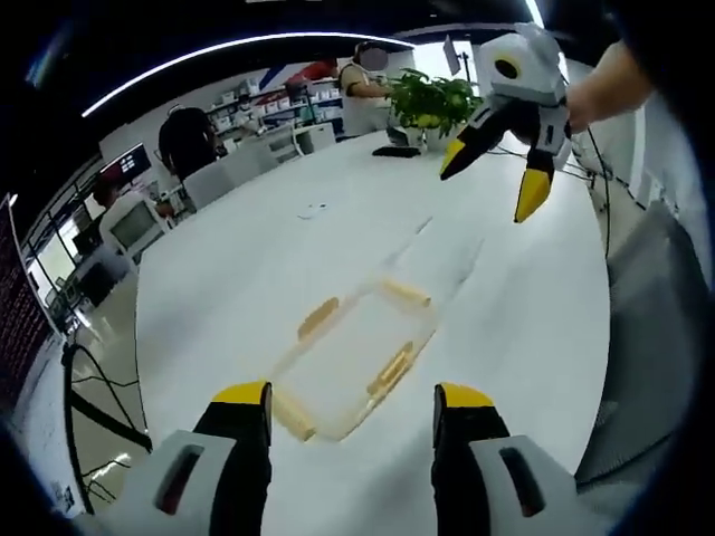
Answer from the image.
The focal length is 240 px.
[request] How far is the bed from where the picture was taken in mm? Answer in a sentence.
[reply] This image doesn't seem to have a bed in it.
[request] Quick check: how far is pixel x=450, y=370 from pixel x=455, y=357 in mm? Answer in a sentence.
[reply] It's about 15 mm.
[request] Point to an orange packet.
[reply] I can't answer that: there isn't an orange packet in the photo.
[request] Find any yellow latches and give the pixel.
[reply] x=393, y=366
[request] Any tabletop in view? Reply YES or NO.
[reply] YES
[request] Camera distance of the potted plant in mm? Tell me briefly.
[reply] 605 mm.
